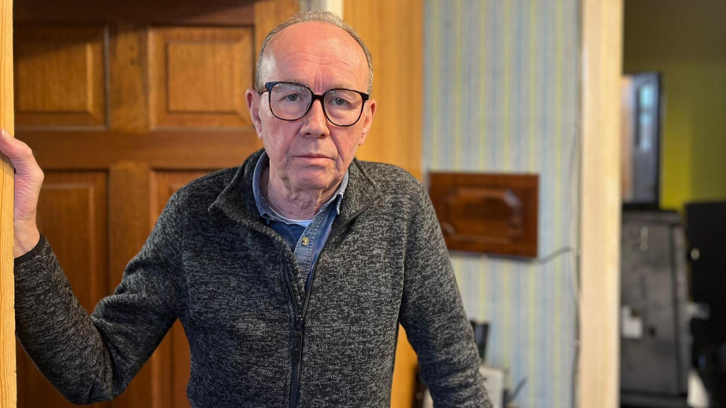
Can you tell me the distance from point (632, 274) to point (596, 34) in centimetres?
124

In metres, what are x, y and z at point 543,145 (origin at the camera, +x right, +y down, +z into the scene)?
(0.65, -0.21, 2.12)

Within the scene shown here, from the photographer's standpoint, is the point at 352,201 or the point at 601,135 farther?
the point at 601,135

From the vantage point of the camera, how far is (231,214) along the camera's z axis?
1.05 m

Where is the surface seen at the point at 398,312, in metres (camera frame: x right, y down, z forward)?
(0.07, 0.22, 1.17)

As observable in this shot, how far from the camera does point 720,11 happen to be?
157 inches

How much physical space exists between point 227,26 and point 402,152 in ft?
2.39

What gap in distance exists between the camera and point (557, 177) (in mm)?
2105

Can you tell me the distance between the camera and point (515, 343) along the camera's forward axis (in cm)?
219

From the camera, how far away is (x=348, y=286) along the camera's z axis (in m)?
1.09

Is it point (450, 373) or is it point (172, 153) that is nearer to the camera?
point (450, 373)

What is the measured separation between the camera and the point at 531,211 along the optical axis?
2.13 m

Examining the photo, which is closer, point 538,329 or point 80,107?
point 80,107

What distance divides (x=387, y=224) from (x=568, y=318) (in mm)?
1251

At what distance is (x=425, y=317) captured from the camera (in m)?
1.16

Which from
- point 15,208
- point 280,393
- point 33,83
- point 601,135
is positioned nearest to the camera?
point 15,208

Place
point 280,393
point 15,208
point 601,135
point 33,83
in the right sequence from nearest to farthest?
point 15,208
point 280,393
point 33,83
point 601,135

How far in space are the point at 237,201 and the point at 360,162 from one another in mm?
274

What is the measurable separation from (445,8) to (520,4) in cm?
28

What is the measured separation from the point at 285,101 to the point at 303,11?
0.63 ft

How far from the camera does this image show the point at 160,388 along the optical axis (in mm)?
1713

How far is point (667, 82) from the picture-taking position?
414cm

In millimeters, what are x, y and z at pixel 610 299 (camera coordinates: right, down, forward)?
(874, 337, 2068)
